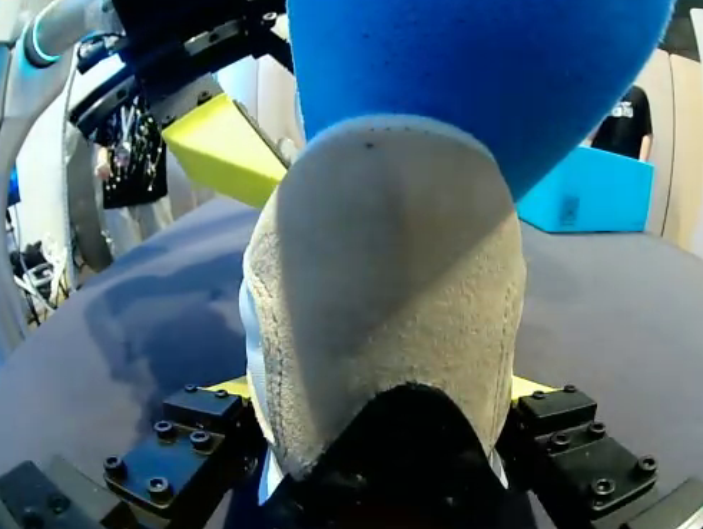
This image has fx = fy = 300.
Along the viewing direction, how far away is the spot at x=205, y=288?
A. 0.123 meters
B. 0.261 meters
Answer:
B
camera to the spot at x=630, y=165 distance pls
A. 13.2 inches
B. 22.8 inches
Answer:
A
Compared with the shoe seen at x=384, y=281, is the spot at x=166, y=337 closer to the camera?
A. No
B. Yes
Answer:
A
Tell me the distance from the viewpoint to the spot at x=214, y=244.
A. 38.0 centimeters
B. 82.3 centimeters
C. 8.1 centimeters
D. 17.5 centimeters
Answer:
A
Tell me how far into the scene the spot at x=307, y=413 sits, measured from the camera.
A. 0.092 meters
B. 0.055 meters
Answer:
B
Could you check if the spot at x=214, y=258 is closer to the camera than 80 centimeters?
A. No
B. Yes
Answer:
B
